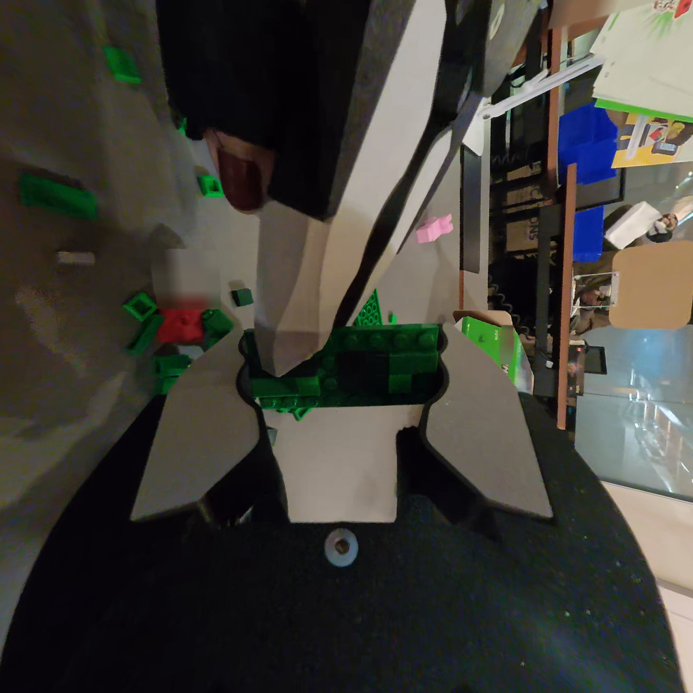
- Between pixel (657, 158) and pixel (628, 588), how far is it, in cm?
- 43.0 centimetres
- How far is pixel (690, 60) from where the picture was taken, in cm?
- 25.1 centimetres
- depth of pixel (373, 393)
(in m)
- 0.104 metres
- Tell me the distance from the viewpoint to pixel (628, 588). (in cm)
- 4.8 centimetres
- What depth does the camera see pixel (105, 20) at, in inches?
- 3.8 inches
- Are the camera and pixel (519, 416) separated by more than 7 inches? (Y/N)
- N
